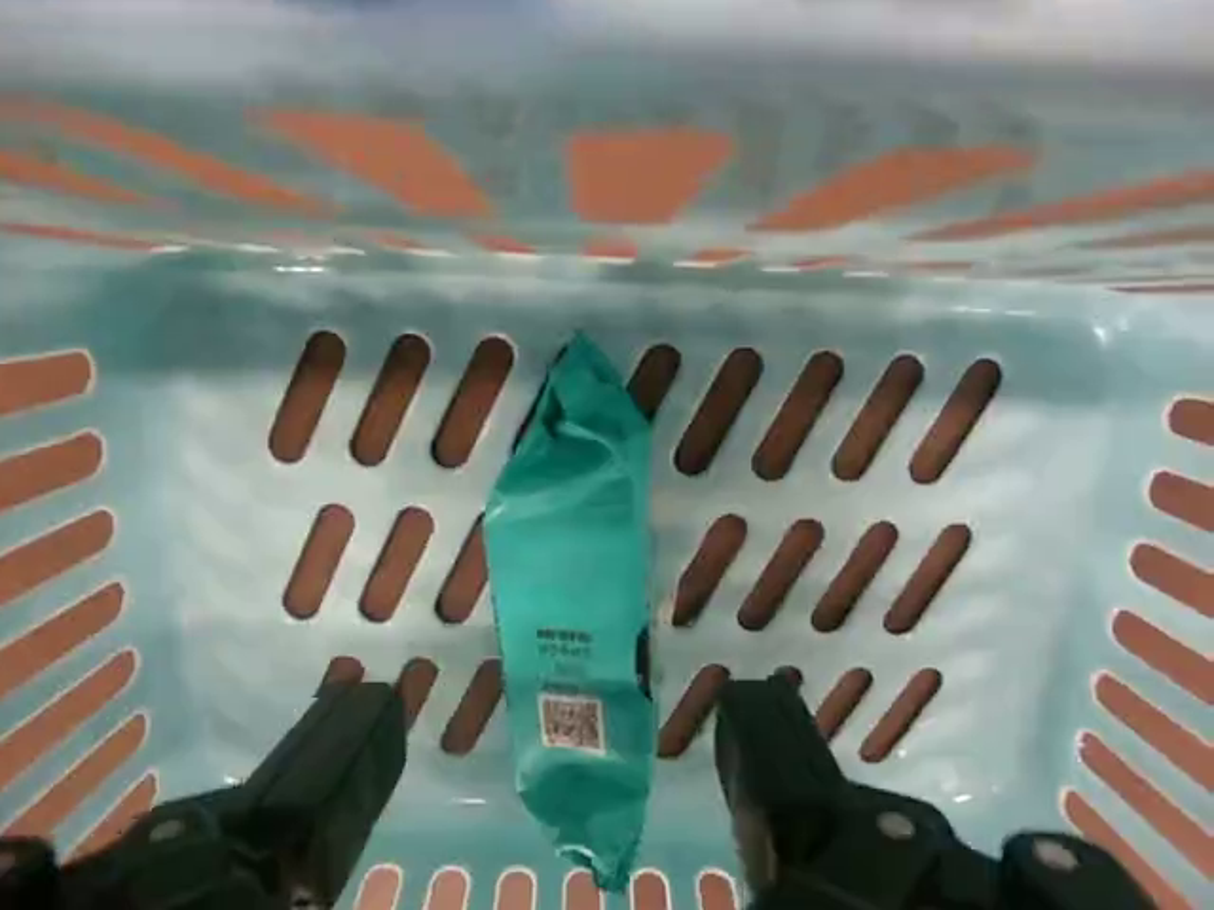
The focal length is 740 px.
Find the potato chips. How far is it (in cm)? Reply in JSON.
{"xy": [570, 609], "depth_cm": 16.3}
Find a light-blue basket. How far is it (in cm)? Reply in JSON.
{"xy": [188, 476], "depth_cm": 19.8}
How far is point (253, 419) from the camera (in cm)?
19.5
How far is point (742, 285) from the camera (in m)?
0.19
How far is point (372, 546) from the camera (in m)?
0.21
